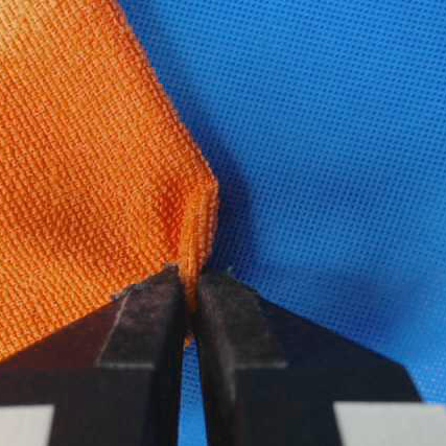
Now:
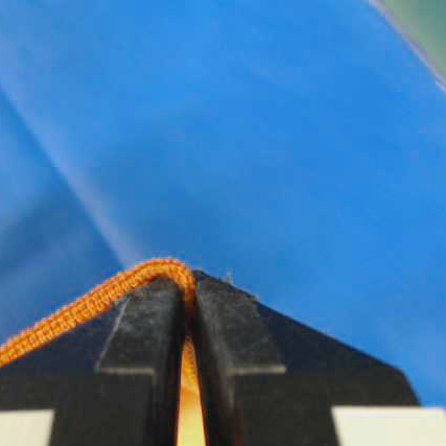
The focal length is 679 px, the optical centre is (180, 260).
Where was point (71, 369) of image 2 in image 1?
on the gripper
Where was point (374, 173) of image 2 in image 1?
out of view
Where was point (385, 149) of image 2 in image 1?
out of view
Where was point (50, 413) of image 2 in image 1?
on the gripper
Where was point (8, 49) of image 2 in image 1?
out of view
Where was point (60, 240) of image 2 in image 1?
out of view
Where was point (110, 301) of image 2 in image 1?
moved
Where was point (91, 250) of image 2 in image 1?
out of view
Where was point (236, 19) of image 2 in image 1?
out of view
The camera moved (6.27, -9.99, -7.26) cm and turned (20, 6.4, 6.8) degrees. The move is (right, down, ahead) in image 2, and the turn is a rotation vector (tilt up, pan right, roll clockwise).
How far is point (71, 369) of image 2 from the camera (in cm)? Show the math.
Same point in image 1: it moves with the camera, so can't triangulate
Estimated depth ≈ 8.8 cm
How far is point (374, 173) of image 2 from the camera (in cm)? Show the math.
Same point in image 1: out of view, so can't triangulate
Estimated depth ≈ 29.8 cm
